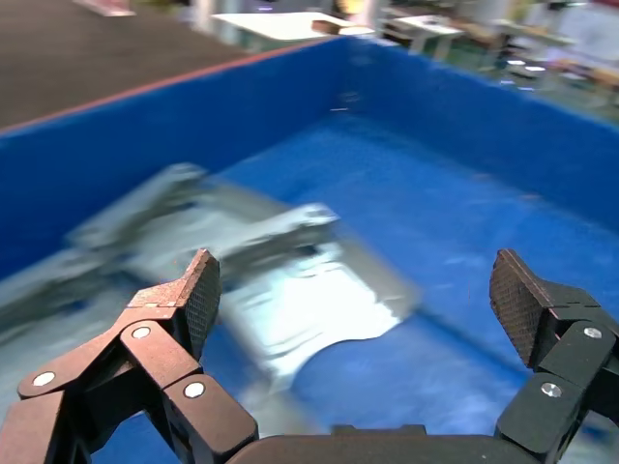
straight-line distance the surface at (x=397, y=146) to the surface at (x=486, y=188) (meters):
0.114
the plate at pixel (x=309, y=290) range from camera (meters):
0.306
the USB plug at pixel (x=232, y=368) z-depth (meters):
No USB plug visible.
range the surface at (x=352, y=223) to the surface at (x=62, y=371) (meters):
0.306
